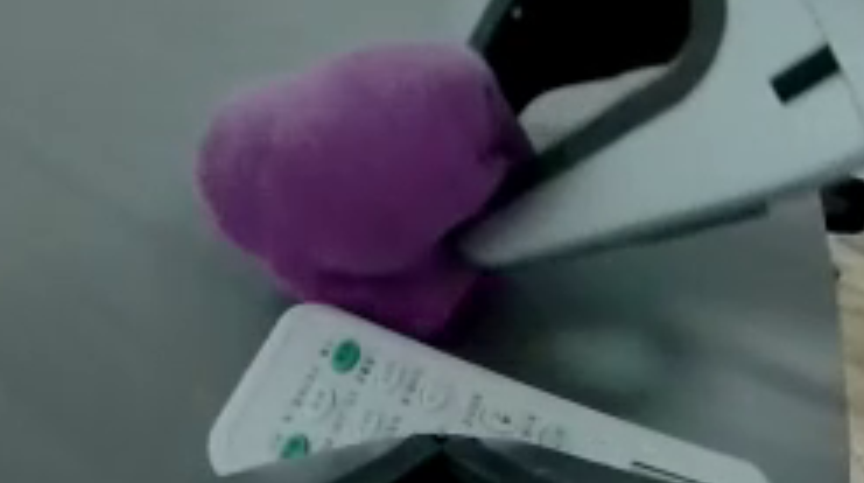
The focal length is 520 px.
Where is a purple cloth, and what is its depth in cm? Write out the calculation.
Location: (341, 169)
Endpoints: (222, 110), (476, 209)
Apparent size = √((476 - 222)² + (209 - 110)²) = 273 px
True size ≈ 6.6 cm
Depth = focal length · true size / apparent size = 520 · 6.6 / 273 = 12.6 cm
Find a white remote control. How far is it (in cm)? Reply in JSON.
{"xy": [327, 383], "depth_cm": 11.2}
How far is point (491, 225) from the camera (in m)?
0.128
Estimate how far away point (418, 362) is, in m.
0.118
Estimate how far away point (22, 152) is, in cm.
18.2
